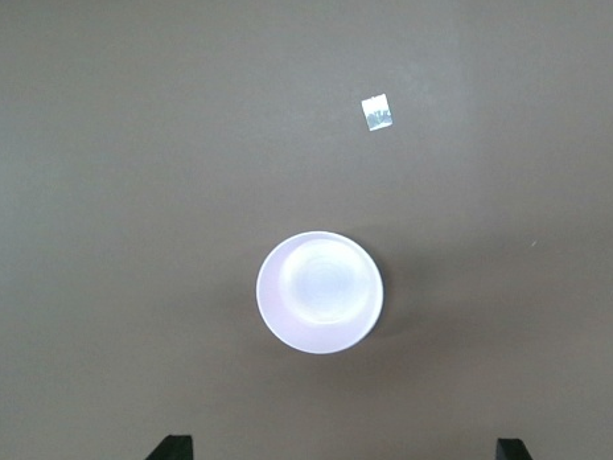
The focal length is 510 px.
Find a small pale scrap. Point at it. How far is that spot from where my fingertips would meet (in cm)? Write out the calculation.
Where the fingertips would meet: pixel (347, 447), depth: about 16.4 cm
Small pale scrap: pixel (377, 109), depth: about 48.9 cm
Forward = object depth - fingertip depth = 48.9 - 16.4 = 32.5 cm
Right of the fingertips: about 0.8 cm
Down from the fingertips: about -20.1 cm
Total distance = sqrt(forward^2 + right^2 + down^2) = sqrt(32.5^2 + 0.8^2 + (-20.1)^2) = 38.2 cm
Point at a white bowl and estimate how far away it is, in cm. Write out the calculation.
Location: (320, 288)
Opposite edges: (256, 292), (382, 292)
Size in pixels = 382 - 256 = 126 px
True size: about 12.3 cm
Distance from the camera = focal length * true size / size in pixels = 510 * 12.3 / 126 = 49.8 cm
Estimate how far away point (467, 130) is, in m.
0.49
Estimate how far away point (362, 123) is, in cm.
49.2
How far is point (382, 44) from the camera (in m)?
0.48
